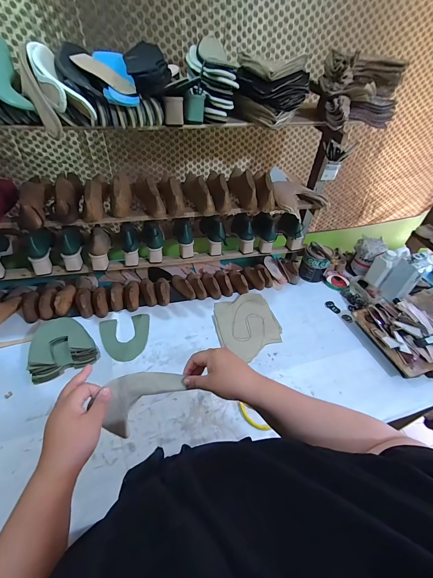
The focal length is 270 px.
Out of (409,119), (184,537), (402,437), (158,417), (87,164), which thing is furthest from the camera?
(409,119)

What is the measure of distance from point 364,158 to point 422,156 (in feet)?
1.22

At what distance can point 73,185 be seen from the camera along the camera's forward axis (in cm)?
82.6

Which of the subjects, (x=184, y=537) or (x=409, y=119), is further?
(x=409, y=119)

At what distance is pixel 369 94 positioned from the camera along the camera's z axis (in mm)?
703

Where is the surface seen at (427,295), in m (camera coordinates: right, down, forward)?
(0.898, 0.028, 1.130)

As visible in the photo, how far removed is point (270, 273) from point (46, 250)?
815mm

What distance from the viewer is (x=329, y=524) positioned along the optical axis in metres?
0.20

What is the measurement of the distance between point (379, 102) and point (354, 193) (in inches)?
27.19

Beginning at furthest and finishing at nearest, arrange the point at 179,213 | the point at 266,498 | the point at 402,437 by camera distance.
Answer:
1. the point at 179,213
2. the point at 402,437
3. the point at 266,498

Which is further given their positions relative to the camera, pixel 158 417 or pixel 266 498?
pixel 158 417

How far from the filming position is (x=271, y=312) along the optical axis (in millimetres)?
978

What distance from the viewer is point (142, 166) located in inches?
41.47

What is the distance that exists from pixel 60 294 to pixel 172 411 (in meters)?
0.56

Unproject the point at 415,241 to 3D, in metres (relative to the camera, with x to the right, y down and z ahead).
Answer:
(0.960, -0.229, 1.279)

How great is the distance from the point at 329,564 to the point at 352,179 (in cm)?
149.4

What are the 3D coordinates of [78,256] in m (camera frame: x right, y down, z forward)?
(-0.467, -0.112, 0.900)

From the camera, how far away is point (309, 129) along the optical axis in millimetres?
1112

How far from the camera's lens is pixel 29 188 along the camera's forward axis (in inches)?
29.47

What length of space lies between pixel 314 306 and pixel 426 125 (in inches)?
40.88

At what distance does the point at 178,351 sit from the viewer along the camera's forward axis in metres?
0.85

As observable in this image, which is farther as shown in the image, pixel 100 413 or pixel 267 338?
pixel 267 338

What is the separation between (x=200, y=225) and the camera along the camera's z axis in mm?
1044
